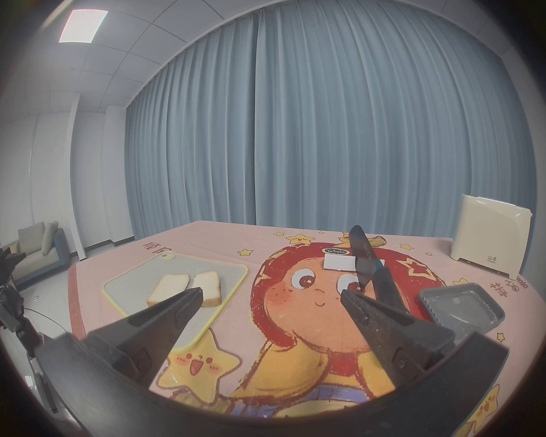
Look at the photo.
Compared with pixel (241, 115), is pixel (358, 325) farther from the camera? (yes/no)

no

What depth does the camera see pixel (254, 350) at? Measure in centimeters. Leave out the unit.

11.9

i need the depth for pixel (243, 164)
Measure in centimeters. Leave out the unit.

105.1

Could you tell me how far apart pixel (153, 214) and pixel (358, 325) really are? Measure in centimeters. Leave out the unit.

249.5

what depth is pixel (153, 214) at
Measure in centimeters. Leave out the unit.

180.0

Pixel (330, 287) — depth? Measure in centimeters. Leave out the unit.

21.4

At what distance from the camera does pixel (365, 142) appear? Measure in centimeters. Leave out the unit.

73.9

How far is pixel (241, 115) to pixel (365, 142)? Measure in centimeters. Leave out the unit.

89.9

